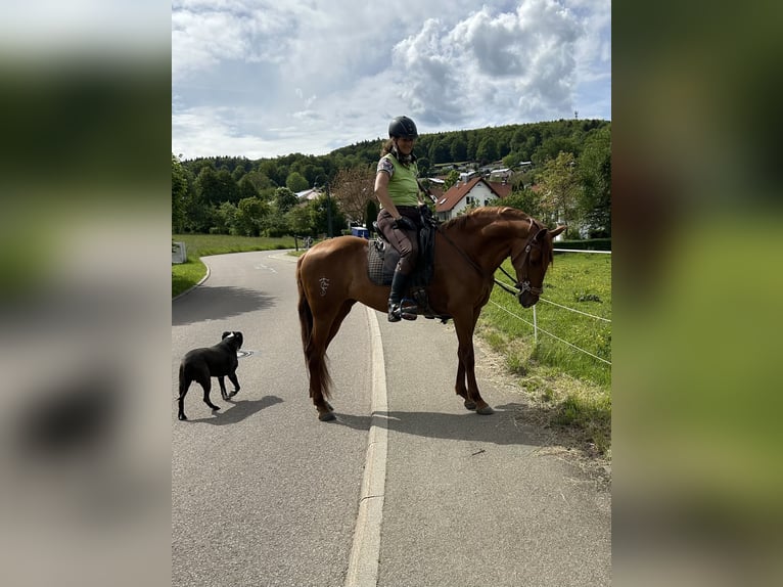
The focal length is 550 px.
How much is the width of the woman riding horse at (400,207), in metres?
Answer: Edge to edge, the woman riding horse at (400,207) spans 0.34 m.
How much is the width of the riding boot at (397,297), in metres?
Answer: Edge to edge, the riding boot at (397,297) spans 0.10 m.
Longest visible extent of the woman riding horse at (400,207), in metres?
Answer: The longest measurement of the woman riding horse at (400,207) is around 1.59 m.
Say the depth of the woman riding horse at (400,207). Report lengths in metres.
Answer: The distance between the lens and the woman riding horse at (400,207) is 4.46 m.
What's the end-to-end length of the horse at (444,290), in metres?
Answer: At its longest, the horse at (444,290) measures roughly 2.24 m.
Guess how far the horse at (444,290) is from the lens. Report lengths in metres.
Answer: Seen from the camera, the horse at (444,290) lies at a depth of 4.38 m.
